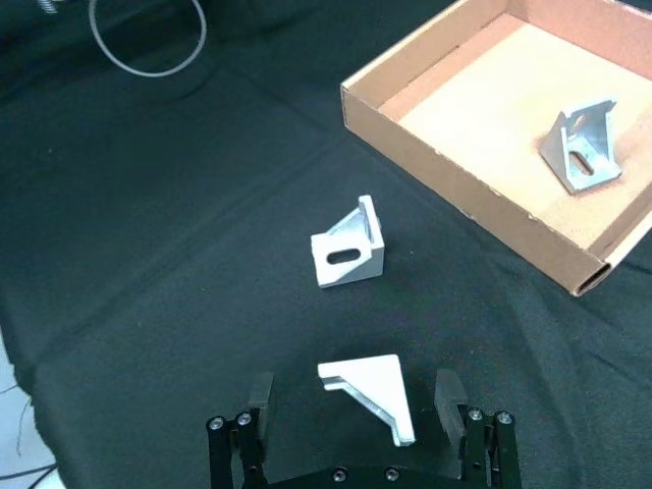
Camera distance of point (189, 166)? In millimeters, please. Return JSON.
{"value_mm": 309}
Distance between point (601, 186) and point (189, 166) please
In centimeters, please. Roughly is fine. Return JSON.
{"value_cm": 29}
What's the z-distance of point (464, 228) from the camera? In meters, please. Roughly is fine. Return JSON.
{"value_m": 0.26}
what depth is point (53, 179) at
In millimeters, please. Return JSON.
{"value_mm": 315}
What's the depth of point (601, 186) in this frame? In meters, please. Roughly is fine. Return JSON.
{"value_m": 0.27}
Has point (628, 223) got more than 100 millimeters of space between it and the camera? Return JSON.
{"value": true}
